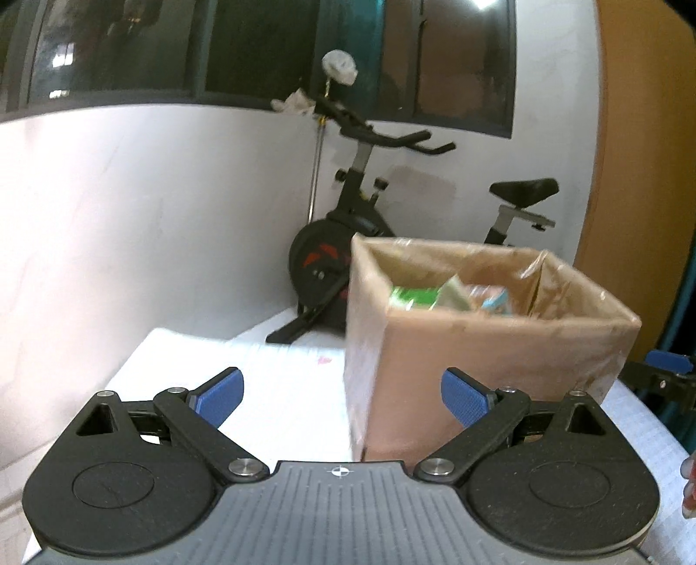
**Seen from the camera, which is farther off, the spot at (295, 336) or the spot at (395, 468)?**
the spot at (295, 336)

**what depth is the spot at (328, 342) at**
1.48 metres

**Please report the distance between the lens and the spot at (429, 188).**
1.35 metres

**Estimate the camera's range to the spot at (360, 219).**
1.25 metres

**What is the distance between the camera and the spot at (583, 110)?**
0.85 metres

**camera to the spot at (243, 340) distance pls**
1.43 metres

